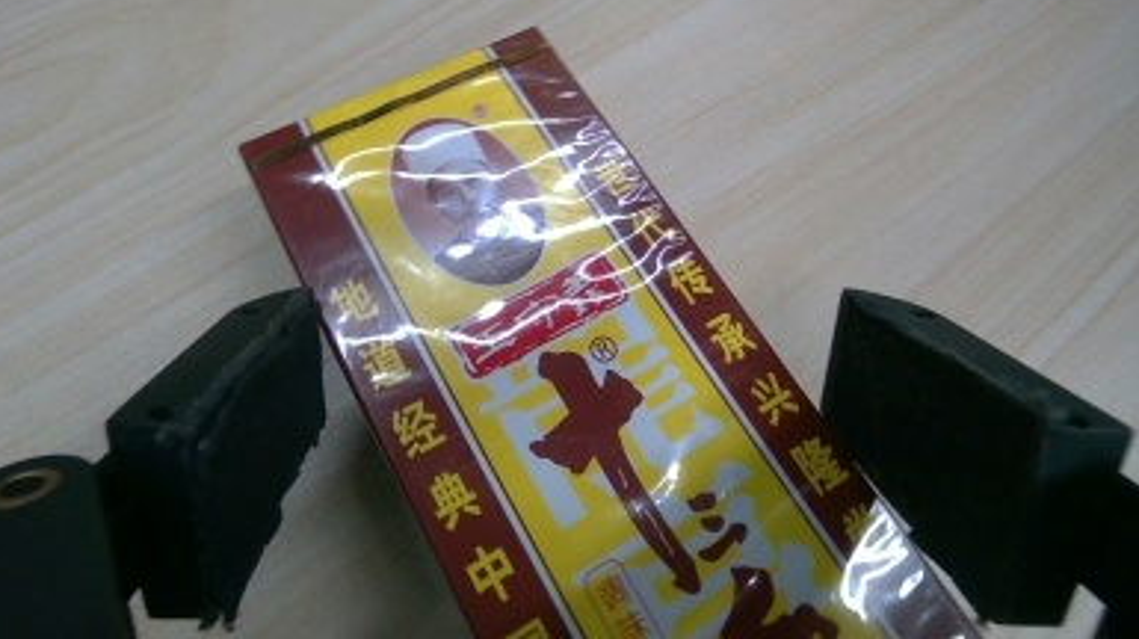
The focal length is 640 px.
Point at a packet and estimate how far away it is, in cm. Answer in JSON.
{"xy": [640, 498], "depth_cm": 9.0}
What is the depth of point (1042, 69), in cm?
15.8
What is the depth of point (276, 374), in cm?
7.5
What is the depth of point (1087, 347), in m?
0.130
